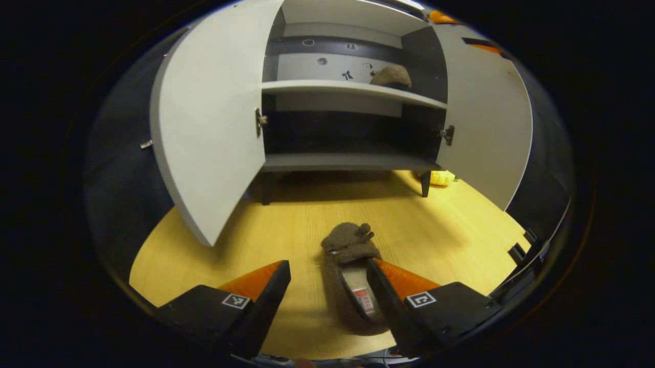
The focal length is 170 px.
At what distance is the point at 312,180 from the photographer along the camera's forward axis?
51.9 cm

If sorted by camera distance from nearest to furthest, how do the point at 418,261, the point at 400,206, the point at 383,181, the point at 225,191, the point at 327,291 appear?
the point at 225,191 < the point at 327,291 < the point at 418,261 < the point at 400,206 < the point at 383,181

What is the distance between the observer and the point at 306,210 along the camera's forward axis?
1.278 ft

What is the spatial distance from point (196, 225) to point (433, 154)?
529mm

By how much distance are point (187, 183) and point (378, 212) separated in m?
0.381

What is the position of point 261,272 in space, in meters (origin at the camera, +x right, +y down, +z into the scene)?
(-0.056, 0.085, 0.114)

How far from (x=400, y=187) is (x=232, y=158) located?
0.470 meters

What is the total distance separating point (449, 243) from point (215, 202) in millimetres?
439

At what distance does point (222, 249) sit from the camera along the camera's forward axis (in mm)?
259

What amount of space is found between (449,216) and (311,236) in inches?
14.72

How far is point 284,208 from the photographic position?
39.6cm

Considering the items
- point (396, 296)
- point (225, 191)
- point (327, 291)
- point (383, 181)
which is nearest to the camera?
point (396, 296)

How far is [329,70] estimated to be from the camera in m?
0.448

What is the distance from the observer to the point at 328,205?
41.1 cm

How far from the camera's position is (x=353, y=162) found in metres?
0.354

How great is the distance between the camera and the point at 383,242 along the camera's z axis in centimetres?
29.8

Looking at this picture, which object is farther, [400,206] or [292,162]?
[400,206]

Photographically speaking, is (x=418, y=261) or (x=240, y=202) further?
(x=240, y=202)

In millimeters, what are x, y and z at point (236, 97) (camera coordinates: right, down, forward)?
(-131, -143, 176)

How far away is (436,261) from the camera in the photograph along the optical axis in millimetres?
234

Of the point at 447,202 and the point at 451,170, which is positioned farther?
the point at 447,202

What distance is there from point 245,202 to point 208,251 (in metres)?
0.194

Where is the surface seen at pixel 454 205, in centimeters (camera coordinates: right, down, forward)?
(40.2, 7.1, 39.9)
